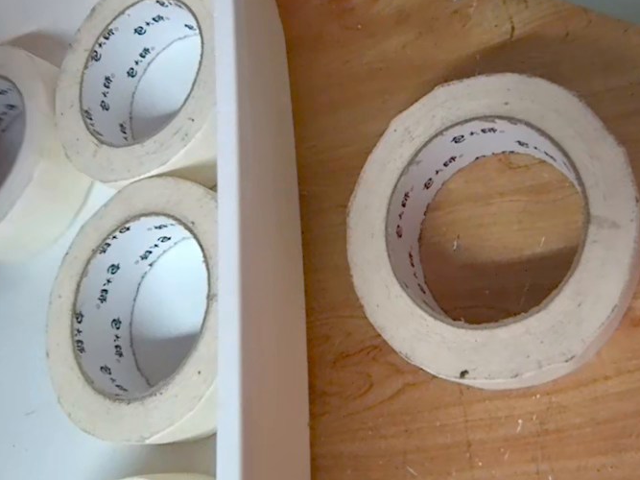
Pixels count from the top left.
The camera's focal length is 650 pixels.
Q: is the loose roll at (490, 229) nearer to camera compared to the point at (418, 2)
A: yes
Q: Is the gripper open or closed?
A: No gripper fingers can be clearly made out in this photo, so I can't tell whether it is open or closed.
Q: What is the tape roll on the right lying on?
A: It is lying on a brown wooden surface.
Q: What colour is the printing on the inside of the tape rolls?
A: The printing is dark, close to black.
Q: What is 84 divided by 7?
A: 84 divided by 7 is 12.
